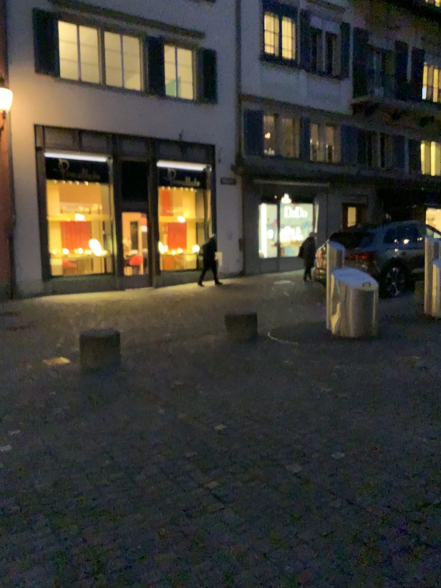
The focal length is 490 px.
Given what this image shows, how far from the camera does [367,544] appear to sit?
218cm

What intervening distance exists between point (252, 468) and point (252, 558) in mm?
859

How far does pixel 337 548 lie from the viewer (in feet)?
7.08

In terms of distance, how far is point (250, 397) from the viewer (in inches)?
171

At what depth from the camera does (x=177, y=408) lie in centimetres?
415

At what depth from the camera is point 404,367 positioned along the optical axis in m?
4.96

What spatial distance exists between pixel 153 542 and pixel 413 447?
1744 mm

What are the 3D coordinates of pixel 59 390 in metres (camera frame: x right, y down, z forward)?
(-1.56, 1.00, 4.79)

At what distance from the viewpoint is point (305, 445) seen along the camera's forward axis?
325 centimetres

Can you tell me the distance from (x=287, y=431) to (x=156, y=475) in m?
1.04

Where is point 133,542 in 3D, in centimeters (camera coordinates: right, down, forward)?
(-40, 117, 226)

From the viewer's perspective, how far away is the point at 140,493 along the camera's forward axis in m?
2.71

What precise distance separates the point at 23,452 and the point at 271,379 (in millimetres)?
2399

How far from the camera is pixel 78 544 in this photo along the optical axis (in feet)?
7.43

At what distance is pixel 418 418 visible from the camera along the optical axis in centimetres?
358

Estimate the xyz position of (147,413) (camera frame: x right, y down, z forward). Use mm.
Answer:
(-599, 1040, 4066)
